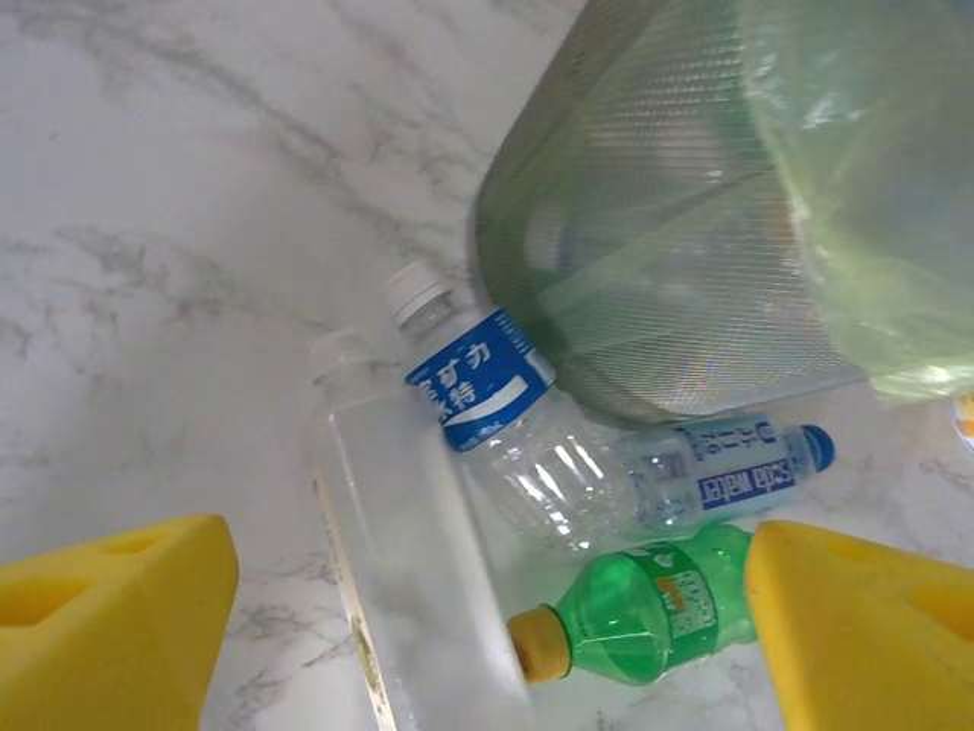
If this photo were rotated a quarter turn clockwise, which part would the green bottle at (647, 609) end up in, bottom or top?
=> Bottom.
Judged from the camera's view, is the sentence 'the green bottle at (647, 609) is not on the gripper's right' false or true?
=> False.
